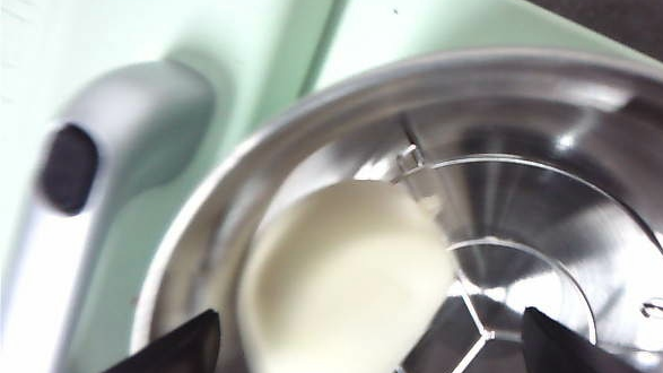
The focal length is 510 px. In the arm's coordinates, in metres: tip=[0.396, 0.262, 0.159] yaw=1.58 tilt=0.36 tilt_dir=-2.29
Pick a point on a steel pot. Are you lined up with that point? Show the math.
Steel pot: at (565, 75)
Going straight down, the gripper lands at: (378, 320)
Error right in the picture: about 0.041 m
Error up in the picture: about 0.060 m
Picture right, in the arm's axes = (cos(yaw), sin(yaw)) = (cos(1.58), sin(1.58)) = (-0.009, 1.000)
Picture up, in the arm's axes = (-sin(yaw), cos(yaw)) = (-1.000, -0.009)
Move = error right * picture right + error up * picture up = 0.041 * (-0.009, 1.000) + 0.060 * (-1.000, -0.009) = (-0.060, 0.040) m
Target = tip + move = (0.396, 0.262) + (-0.060, 0.040) = (0.336, 0.302) m
Distance to move = sqrt((-0.060)^2 + 0.040^2) = 0.072 m
Lined up (within 0.02 m)? 0.072 >= 0.02, so no
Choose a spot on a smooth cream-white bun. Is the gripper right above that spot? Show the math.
Smooth cream-white bun: at (339, 296)
Going straight down, the gripper lands at: (378, 320)
Error right in the picture: about -0.009 m
Error up in the picture: about 0.006 m
Picture right, in the arm's axes = (cos(yaw), sin(yaw)) = (cos(1.58), sin(1.58)) = (-0.009, 1.000)
Picture up, in the arm's axes = (-sin(yaw), cos(yaw)) = (-1.000, -0.009)
Move = error right * picture right + error up * picture up = -0.009 * (-0.009, 1.000) + 0.006 * (-1.000, -0.009) = (-0.006, -0.009) m
Target = tip + move = (0.396, 0.262) + (-0.006, -0.009) = (0.390, 0.253) m
Distance to move = sqrt((-0.006)^2 + (-0.009)^2) = 0.011 m
Lined up (within 0.02 m)? 0.011 < 0.02, so yes
